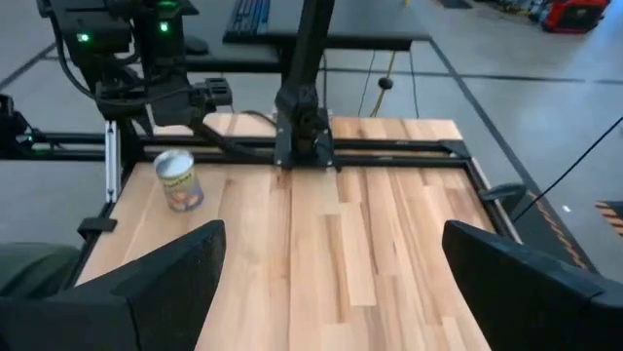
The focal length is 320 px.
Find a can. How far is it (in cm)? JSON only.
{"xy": [173, 162], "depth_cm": 55.4}
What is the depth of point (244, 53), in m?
0.933
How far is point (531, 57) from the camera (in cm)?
326.9
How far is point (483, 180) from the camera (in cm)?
67.3
